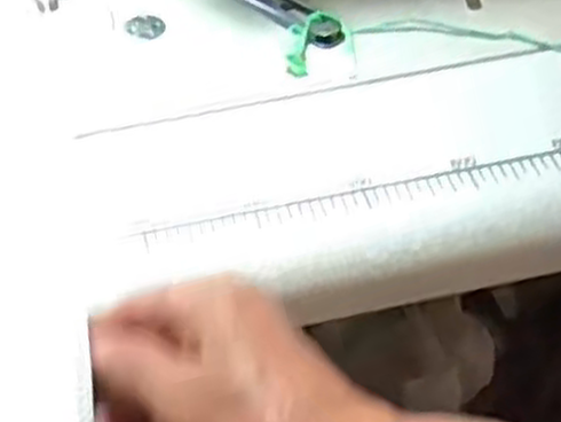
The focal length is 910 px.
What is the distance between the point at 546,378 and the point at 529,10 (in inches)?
24.89

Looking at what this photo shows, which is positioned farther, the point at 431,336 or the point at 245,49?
the point at 431,336

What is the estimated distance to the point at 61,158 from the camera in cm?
40.7

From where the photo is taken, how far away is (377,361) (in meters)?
0.578

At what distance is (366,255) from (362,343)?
0.196 meters

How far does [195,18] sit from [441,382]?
26.0 cm

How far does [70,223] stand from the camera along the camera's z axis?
0.388 metres

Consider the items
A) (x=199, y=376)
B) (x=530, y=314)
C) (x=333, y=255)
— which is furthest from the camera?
(x=530, y=314)

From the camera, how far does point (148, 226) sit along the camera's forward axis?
0.395m

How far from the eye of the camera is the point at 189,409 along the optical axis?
304 millimetres

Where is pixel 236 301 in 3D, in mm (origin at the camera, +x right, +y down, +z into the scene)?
(-16, 32, 324)

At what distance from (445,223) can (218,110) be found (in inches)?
4.73

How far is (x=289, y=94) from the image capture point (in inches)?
17.74

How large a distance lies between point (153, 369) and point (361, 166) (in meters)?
0.153

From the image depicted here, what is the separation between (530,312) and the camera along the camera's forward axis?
1.037 metres

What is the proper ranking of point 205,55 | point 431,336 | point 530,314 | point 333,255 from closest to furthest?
point 333,255
point 205,55
point 431,336
point 530,314

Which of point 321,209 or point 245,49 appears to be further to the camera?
point 245,49

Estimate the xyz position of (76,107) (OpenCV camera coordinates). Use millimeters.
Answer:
(-97, -50, 429)

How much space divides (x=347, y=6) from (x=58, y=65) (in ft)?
0.506

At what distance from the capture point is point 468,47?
47.1 cm

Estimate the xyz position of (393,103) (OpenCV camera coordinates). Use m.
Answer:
(0.054, -0.052, 0.449)

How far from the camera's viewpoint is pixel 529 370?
3.399ft
